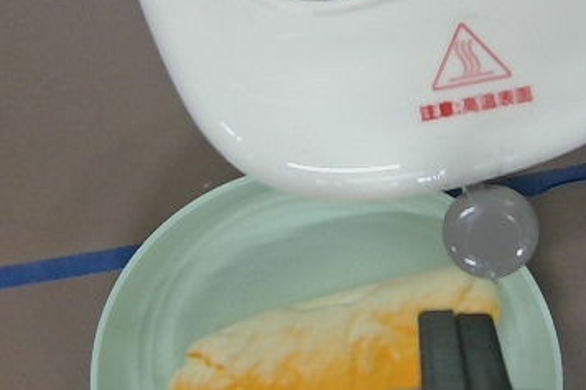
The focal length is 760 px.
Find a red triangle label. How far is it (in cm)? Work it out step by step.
Position in the image: (469, 63)
Edges: (461, 23), (473, 84)
Apparent size = √((473 − 461)² + (84 − 23)²) = 62 px
True size ≈ 1.4 cm
Distance = focal length × true size / apparent size = 760 × 1.4 / 62 = 17.2 cm
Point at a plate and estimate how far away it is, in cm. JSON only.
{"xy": [247, 249], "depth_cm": 32.8}
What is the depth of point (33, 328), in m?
0.338
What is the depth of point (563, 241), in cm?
33.8
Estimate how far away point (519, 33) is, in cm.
16.7
